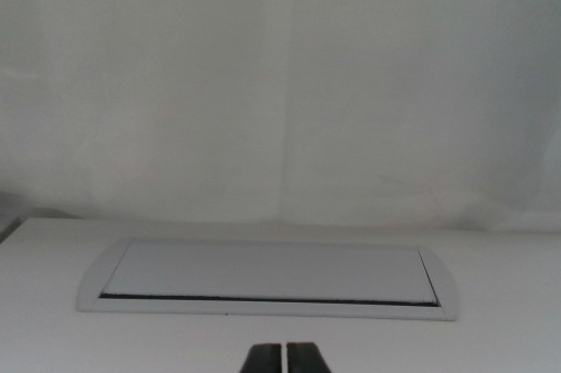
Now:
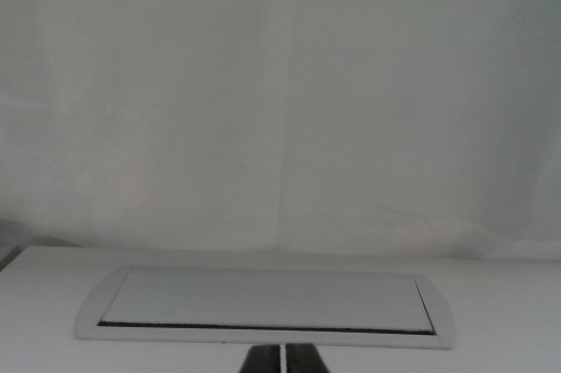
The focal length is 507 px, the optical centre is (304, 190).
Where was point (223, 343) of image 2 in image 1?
[226, 315]
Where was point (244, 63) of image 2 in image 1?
[244, 29]
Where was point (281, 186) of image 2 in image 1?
[283, 157]
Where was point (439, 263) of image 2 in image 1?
[443, 235]
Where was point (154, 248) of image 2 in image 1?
[155, 220]
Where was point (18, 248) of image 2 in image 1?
[18, 220]
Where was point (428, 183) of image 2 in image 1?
[433, 153]
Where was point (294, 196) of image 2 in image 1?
[296, 167]
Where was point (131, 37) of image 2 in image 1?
[127, 2]
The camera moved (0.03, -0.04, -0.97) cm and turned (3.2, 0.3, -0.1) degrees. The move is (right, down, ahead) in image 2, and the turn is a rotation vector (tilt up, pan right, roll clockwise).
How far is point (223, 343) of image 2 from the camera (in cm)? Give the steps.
Same point in image 1: (226, 315)
Lens distortion: small
Without the rotation = (226, 315) rotated by (-3.2, -0.3, 0.1) degrees = (222, 345)
Shift in y = 345 - 343 = 2 px, too small to triangulate
Depth by eye ~ 42.6 cm
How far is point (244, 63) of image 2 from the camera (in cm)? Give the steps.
Same point in image 1: (244, 29)
Lens distortion: small
Without the rotation = (244, 29) rotated by (-3.2, -0.3, 0.1) degrees = (243, 59)
Shift in y = 59 - 63 = -4 px, too small to triangulate
Depth by eye ~ 48.5 cm
